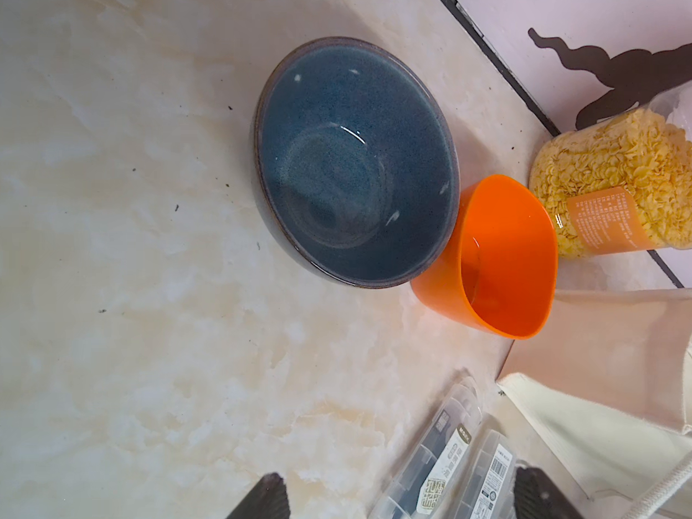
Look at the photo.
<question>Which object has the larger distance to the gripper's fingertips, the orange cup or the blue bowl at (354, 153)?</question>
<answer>the orange cup</answer>
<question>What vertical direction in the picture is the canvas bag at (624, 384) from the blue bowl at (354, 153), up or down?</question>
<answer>down</answer>
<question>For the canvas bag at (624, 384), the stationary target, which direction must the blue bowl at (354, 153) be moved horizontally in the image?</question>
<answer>right</answer>
